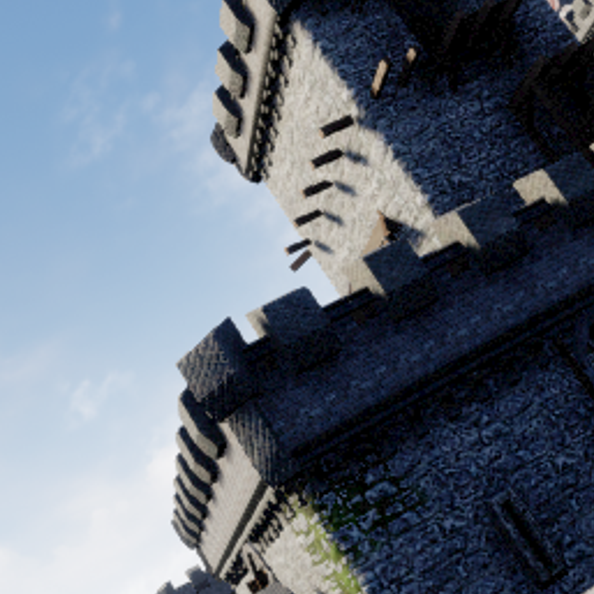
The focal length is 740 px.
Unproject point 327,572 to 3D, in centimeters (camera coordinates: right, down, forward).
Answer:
(79, 707, 1802)

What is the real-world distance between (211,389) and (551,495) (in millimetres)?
8870

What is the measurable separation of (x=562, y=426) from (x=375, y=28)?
18019 millimetres

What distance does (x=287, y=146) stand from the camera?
35.2 meters

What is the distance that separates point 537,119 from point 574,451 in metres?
15.4

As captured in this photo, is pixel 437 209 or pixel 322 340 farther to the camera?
pixel 437 209

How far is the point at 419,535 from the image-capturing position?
674 inches

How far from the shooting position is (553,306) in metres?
20.2

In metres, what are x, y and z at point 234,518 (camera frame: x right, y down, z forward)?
(-2.07, 7.44, 23.67)

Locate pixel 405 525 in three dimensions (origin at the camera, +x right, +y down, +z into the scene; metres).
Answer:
(2.63, 5.54, 17.19)

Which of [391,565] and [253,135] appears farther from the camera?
[253,135]

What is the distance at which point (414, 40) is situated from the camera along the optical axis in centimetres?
3070

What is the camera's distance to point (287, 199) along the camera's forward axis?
122 feet

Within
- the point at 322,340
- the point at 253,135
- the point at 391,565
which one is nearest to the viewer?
the point at 391,565

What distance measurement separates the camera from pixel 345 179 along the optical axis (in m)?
31.9

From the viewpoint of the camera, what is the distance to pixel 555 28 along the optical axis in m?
32.5

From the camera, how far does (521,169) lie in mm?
28967

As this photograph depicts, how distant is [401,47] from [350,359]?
16.3 m

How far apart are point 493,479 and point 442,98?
1649 centimetres

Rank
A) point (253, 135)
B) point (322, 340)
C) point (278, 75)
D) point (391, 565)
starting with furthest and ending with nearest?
point (253, 135) > point (278, 75) > point (322, 340) > point (391, 565)

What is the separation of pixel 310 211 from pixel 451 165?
867cm

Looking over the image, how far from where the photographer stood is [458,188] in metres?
28.1

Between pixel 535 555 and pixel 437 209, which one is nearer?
pixel 535 555
